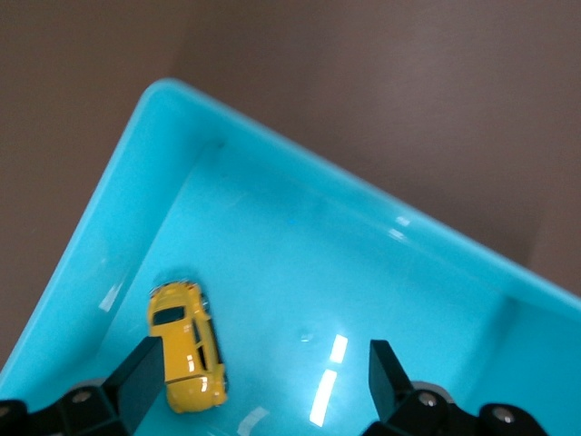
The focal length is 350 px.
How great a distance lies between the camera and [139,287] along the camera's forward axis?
30.3cm

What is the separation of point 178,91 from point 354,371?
25.6 centimetres

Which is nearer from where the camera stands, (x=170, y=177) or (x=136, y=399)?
(x=136, y=399)

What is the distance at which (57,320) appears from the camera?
0.717 feet

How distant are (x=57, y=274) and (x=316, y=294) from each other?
0.613 ft

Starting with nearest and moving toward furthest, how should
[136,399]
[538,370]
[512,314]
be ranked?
[136,399], [538,370], [512,314]

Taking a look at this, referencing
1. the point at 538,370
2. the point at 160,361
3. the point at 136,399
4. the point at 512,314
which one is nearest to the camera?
the point at 136,399

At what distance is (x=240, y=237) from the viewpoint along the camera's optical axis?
299 millimetres

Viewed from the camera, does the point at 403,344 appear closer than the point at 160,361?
No

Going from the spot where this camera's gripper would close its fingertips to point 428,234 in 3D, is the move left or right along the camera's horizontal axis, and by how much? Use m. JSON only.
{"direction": "right", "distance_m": 0.096}

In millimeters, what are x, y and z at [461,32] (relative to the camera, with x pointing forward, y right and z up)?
(289, 140, 156)

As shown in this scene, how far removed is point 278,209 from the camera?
0.298 m

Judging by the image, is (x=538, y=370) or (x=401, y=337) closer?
(x=538, y=370)

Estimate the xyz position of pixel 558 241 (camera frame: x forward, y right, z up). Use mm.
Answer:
(293, 224, -18)

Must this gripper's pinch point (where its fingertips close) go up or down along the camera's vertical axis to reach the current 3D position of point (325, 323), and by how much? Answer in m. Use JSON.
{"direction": "down", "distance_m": 0.029}

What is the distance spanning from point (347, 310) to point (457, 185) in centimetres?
14.0

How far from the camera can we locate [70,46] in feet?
0.979

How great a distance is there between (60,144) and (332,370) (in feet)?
1.001

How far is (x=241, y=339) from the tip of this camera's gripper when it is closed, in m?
0.149

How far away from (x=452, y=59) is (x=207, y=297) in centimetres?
28.8

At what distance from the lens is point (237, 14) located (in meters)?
0.294

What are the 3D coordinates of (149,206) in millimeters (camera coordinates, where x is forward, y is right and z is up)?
(264, -108, 10)

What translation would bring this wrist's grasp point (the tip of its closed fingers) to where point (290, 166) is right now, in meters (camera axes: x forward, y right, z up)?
(0.093, 0.009, 0.098)

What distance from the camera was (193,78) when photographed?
0.296m

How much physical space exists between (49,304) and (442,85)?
0.324 metres

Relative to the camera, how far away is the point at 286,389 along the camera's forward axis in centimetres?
30.3

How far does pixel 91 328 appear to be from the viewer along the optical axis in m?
0.274
